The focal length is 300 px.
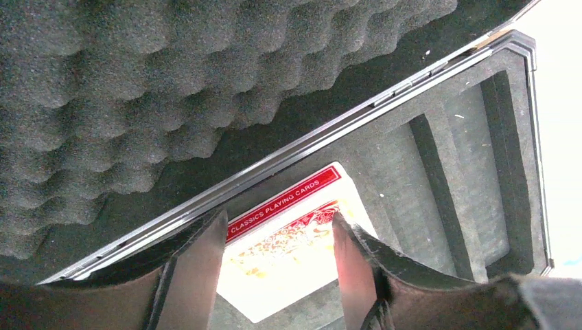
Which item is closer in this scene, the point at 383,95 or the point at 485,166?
the point at 383,95

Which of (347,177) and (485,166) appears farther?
(485,166)

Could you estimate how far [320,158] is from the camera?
0.154 m

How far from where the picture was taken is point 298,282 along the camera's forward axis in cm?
17.3

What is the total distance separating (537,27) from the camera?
209mm

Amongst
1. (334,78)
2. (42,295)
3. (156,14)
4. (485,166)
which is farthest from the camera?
(485,166)

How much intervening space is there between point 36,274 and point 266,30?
0.158 m

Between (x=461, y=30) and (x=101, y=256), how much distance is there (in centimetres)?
21.1

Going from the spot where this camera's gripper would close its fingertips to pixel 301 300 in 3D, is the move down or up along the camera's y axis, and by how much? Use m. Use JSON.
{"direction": "down", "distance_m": 0.061}

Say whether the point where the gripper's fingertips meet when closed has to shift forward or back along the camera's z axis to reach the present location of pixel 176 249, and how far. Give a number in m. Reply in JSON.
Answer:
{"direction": "back", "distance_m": 0.057}

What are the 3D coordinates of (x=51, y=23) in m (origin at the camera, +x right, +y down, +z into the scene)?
(-0.057, -0.034, 0.069)

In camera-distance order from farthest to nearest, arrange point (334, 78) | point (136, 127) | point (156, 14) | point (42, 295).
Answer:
point (334, 78), point (136, 127), point (156, 14), point (42, 295)

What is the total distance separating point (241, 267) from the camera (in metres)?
0.159

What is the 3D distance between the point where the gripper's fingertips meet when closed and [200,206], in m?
0.041

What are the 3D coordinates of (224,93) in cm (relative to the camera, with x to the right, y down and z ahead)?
(-2.8, -2.9, 11.9)

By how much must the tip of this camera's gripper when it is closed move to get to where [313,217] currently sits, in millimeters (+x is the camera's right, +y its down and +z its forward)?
(17, 2, 6)

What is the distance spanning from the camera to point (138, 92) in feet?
0.310

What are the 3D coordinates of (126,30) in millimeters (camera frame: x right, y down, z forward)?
(-46, -37, 80)

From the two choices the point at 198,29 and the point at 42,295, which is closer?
the point at 42,295

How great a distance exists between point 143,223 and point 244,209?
0.049 metres

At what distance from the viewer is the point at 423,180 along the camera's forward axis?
0.199 metres

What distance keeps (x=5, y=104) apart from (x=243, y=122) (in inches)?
3.18

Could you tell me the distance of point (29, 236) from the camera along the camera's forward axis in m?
0.137

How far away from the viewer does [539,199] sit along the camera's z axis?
0.665 ft

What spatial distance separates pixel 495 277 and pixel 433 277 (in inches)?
8.95

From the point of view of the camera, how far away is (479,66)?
0.154m

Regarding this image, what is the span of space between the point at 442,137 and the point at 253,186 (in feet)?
0.353
